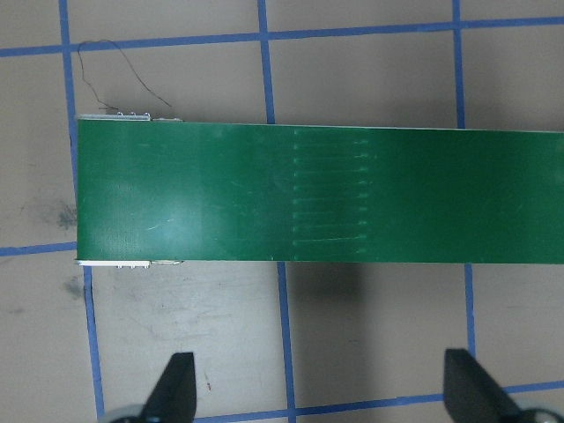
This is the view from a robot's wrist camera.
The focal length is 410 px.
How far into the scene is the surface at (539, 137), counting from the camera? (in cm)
About 46.1 cm.
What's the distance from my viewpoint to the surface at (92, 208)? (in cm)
I'd say 44.0 cm.
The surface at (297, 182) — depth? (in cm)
About 45.1 cm from the camera.
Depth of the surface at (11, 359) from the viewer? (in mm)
The surface at (11, 359) sits about 510 mm away.
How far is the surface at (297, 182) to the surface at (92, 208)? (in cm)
About 22.3 cm, straight-line.
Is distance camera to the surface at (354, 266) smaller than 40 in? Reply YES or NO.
YES
